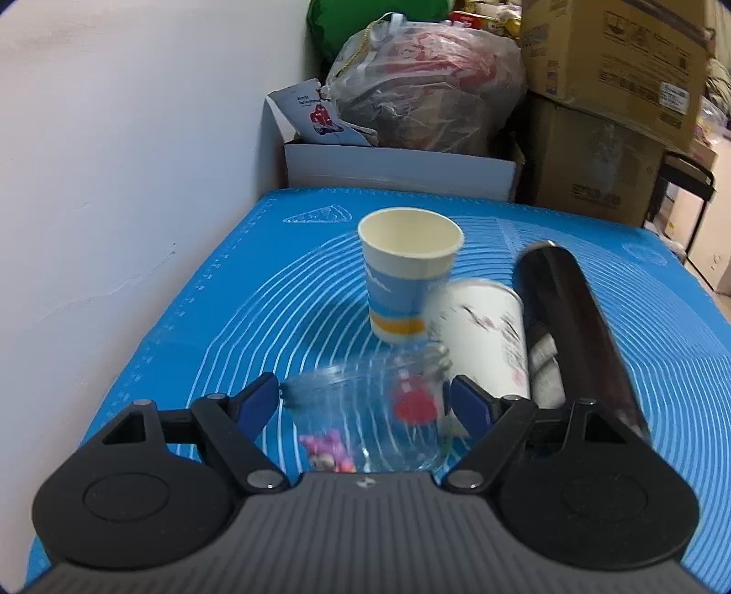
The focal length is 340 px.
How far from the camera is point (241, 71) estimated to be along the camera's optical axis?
348 millimetres

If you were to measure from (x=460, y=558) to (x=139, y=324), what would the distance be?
0.999 ft

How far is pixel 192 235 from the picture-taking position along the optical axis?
32.5 cm

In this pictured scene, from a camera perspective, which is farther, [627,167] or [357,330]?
[627,167]

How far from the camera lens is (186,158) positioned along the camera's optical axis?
291 millimetres

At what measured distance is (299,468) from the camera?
6.76 inches

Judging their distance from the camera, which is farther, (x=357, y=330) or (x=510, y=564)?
(x=357, y=330)

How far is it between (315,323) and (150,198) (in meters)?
0.189

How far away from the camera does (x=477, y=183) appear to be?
460mm

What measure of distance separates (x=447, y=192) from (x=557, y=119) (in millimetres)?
236

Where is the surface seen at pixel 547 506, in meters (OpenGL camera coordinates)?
(0.032, -0.038, -0.047)

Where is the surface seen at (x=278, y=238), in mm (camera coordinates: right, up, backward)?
(-101, 67, -373)

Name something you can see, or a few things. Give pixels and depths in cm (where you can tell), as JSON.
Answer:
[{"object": "clear glass cup", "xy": [365, 420]}, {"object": "white box", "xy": [397, 168], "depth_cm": 46.8}, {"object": "upright blue-and-white paper cup", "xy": [408, 273], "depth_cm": 20.3}, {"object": "white wall", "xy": [114, 160], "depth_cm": 19.7}, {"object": "plastic bag", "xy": [424, 87], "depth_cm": 44.8}, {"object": "blue mat", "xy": [273, 292], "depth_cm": 29.7}]

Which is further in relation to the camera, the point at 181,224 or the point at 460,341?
the point at 181,224

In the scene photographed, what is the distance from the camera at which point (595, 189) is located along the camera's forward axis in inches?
18.76

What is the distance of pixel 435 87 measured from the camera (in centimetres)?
44.5

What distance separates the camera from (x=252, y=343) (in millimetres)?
247

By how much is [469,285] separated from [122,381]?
0.862 ft
